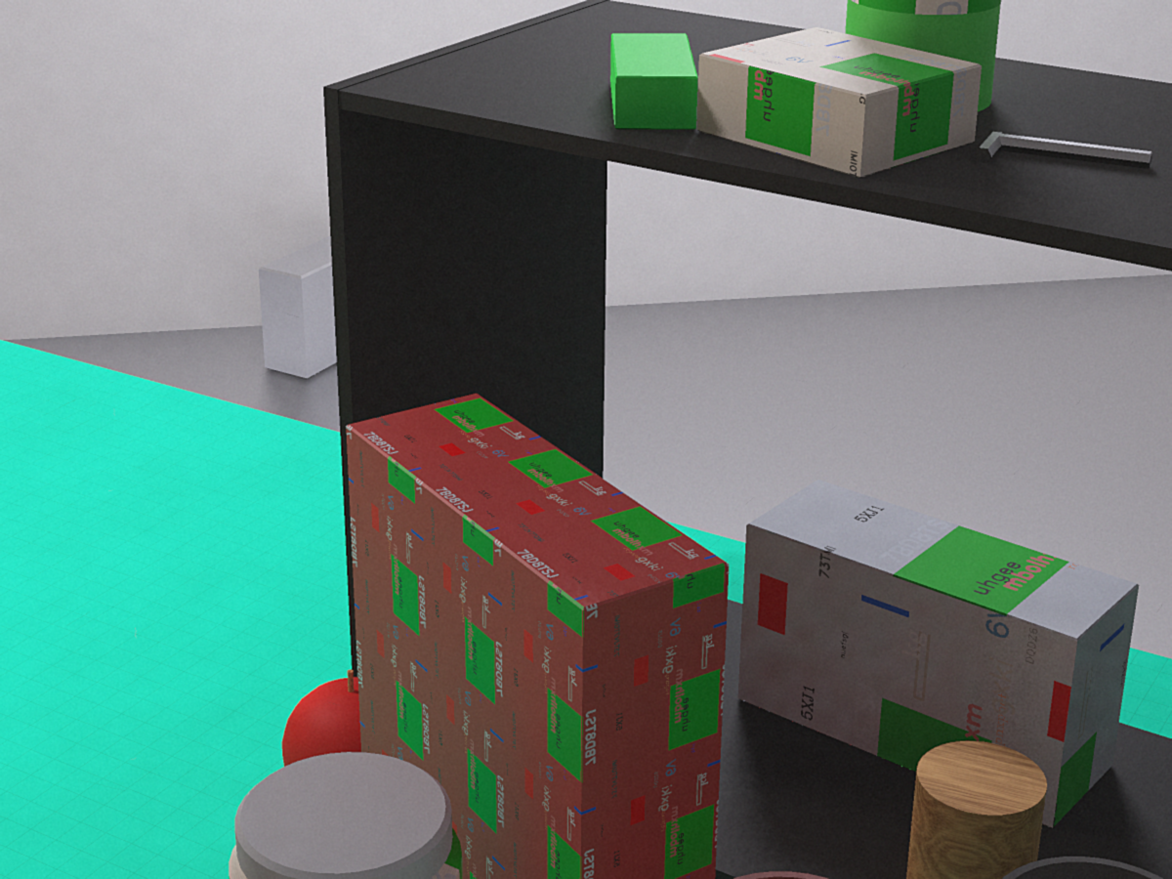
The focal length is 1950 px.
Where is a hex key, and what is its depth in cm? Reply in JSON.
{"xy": [1062, 150], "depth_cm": 70.9}
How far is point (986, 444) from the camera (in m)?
3.346
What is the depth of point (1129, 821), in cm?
86.0
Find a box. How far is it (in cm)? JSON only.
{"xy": [838, 100], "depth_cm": 68.3}
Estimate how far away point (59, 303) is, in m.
3.728
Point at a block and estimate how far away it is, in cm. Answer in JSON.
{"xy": [653, 82], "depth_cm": 73.2}
